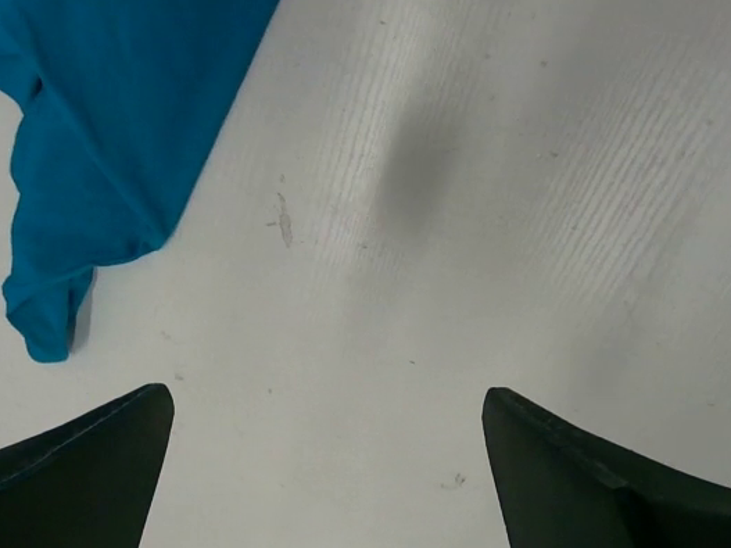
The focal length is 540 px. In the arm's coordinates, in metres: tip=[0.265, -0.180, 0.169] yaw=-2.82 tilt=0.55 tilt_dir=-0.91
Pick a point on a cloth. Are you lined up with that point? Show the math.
Cloth: at (122, 82)
Spot straight below the gripper: (395, 264)
Gap right in the image ≈ -0.140 m
Gap up in the image ≈ 0.090 m
Image right, in the arm's axes = (cos(yaw), sin(yaw)) = (cos(-2.82), sin(-2.82)) = (-0.949, -0.316)
Image up, in the arm's axes = (-sin(yaw), cos(yaw)) = (0.316, -0.949)
Move = gap right · image right + gap up · image up = -0.140 · (-0.949, -0.316) + 0.090 · (0.316, -0.949) = (0.161, -0.041) m
New position = tip + move = (0.265, -0.180) + (0.161, -0.041) = (0.426, -0.221) m
Distance to move = √(0.161² + (-0.041)²) = 0.166 m
Lined up (within 0.02 m)? 0.166 ≥ 0.02, so no
